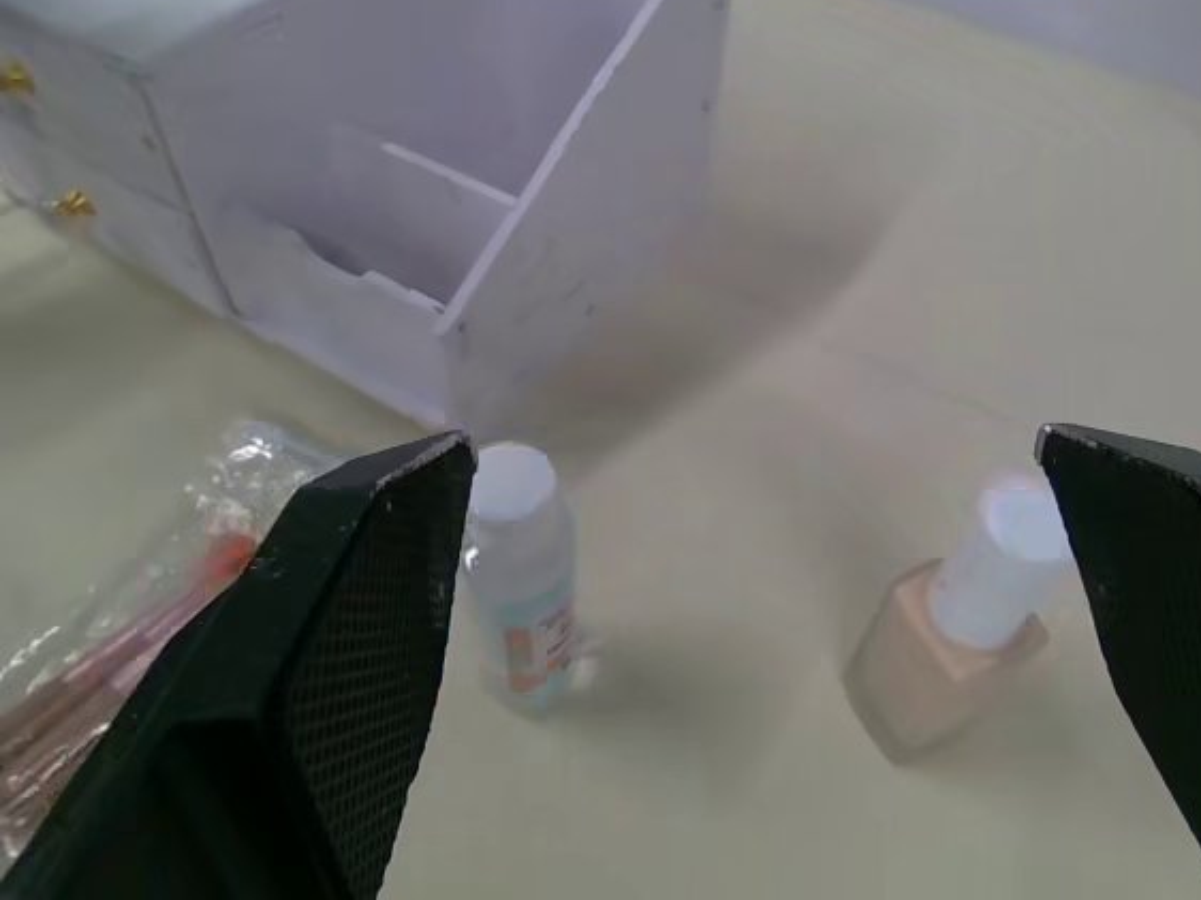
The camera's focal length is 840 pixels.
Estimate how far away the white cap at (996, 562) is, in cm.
18.8
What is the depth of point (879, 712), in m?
0.260
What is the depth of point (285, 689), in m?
0.057
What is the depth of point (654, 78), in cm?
31.5
